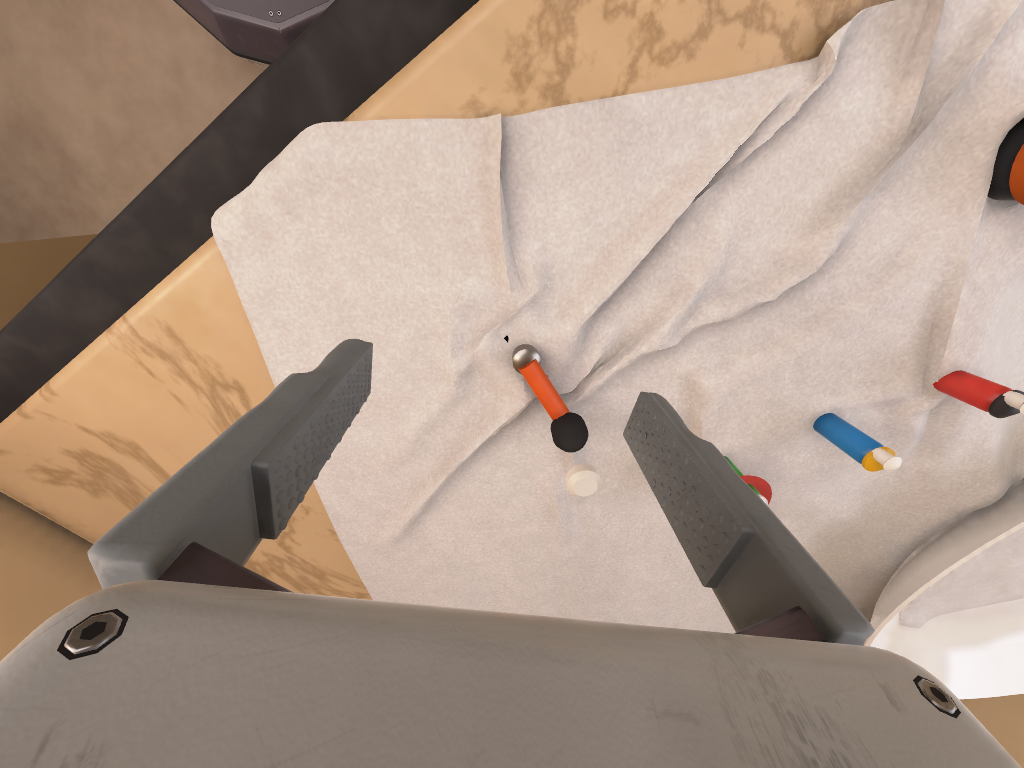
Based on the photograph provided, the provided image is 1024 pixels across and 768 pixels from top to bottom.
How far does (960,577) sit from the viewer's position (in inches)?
22.27

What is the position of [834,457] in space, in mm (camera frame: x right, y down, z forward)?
(390, 89, 443)

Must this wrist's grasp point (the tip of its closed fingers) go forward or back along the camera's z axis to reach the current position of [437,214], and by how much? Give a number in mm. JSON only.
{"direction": "forward", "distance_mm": 173}

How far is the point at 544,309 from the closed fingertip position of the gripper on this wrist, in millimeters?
227

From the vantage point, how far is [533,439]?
433 millimetres

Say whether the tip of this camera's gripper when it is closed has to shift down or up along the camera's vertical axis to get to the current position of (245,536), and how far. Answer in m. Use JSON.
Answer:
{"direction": "down", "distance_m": 0.028}

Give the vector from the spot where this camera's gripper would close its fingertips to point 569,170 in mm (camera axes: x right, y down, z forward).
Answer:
(50, -183, 162)

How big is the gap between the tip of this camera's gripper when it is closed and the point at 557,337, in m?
0.22

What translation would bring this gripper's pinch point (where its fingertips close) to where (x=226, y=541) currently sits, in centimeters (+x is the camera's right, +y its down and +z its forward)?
(-5.2, 2.6, -7.7)

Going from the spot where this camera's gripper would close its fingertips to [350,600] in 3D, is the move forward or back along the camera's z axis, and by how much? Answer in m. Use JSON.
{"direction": "back", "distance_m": 0.103}

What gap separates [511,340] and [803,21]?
1.068 feet

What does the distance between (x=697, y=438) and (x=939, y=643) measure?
0.91 m

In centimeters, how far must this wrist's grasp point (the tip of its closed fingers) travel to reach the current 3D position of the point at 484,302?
22.5

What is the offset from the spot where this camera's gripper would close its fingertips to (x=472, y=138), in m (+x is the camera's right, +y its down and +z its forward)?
(-0.030, -0.200, 0.148)

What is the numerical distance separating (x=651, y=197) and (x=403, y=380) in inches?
11.57

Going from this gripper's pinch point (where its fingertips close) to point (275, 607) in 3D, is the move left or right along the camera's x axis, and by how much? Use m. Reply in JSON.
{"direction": "left", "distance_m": 0.024}

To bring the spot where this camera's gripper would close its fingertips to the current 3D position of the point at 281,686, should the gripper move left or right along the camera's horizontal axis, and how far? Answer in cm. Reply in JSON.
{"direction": "left", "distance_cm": 1.9}

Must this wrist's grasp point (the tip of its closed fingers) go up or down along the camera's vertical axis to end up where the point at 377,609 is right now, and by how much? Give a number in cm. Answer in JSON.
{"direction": "down", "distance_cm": 2.3}

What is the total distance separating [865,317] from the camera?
361mm

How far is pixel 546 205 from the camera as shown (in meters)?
0.32
